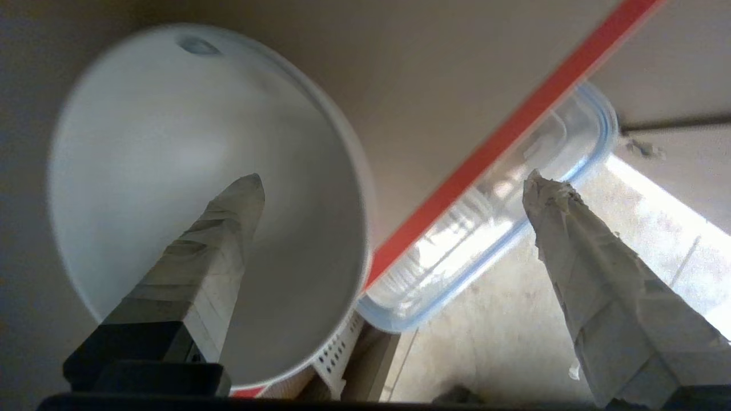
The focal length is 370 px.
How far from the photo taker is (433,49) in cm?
14.0

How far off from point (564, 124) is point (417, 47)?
229mm

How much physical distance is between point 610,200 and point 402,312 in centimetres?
39.9

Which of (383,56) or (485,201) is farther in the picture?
(485,201)

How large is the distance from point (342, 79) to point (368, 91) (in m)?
0.01

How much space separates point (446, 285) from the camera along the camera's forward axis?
351mm

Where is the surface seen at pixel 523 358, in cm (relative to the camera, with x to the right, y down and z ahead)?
(26.7, 25.9, 62.4)

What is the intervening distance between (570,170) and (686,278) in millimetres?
396

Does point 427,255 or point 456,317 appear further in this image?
point 456,317

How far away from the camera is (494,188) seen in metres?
0.34

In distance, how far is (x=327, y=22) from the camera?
14.5cm

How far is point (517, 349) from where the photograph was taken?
626 millimetres

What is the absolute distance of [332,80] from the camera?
0.15 meters

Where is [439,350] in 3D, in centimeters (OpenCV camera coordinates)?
(13.0, 26.0, 66.6)

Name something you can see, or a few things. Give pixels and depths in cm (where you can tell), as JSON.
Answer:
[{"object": "dish", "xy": [171, 143]}, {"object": "box", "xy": [485, 217], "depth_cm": 33.9}]

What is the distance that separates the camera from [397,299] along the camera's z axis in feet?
1.20

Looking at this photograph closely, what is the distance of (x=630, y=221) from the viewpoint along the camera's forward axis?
0.55 m

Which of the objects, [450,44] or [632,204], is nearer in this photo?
[450,44]
